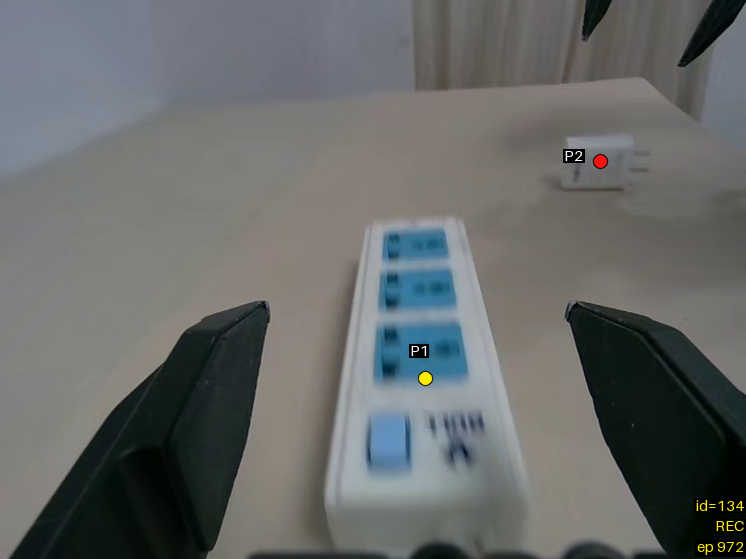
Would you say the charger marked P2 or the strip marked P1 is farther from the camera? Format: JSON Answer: {"value": "charger"}
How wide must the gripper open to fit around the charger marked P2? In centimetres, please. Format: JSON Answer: {"value_cm": 4.6}
